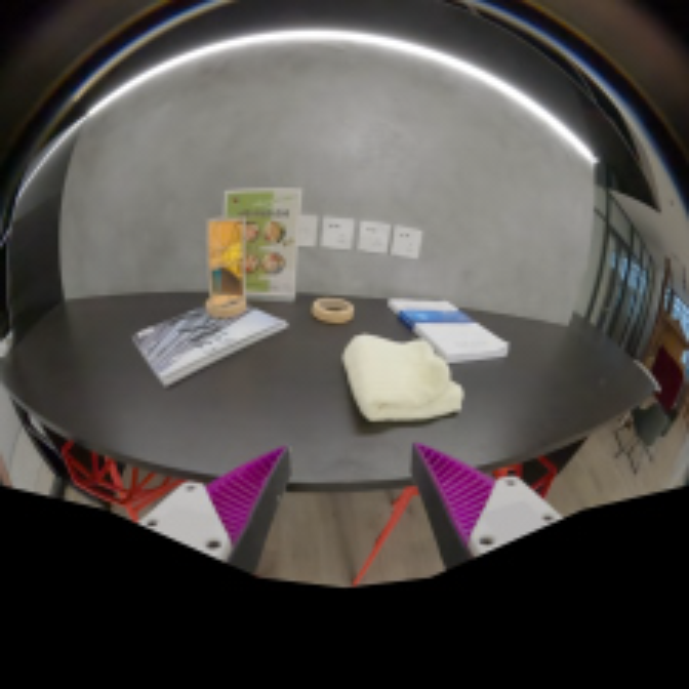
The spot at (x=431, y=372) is 4 cm above the table.
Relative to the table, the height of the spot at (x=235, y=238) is 19 cm.
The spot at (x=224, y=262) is 14 cm above the table.
